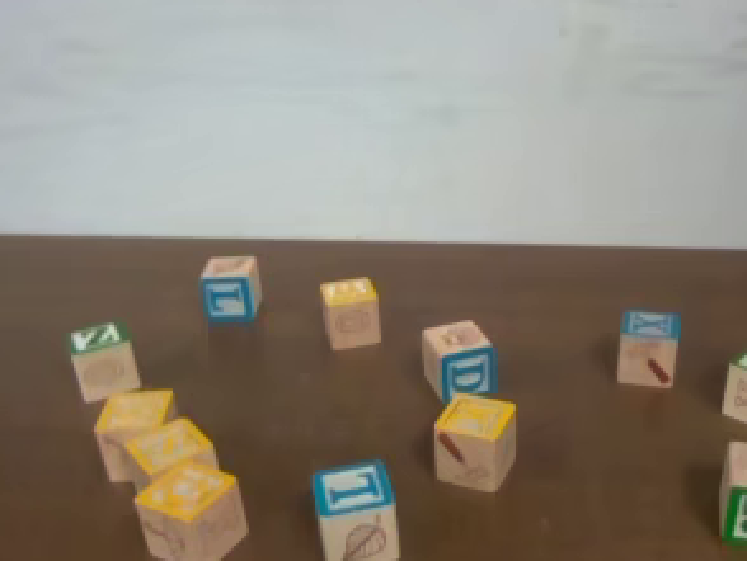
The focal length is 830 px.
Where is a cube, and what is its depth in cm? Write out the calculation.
Position in the image: (356, 508)
Opposite edges: (318, 524), (395, 509)
Span in pixels = sqrt((395 - 318)^2 + (524 - 509)^2) = 78 px
True span: about 3.1 cm
Depth = focal length * true span / span in pixels = 830 * 3.1 / 78 = 33.0 cm
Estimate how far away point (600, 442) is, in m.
0.410
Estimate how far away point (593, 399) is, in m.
0.442
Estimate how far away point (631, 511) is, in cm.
36.4
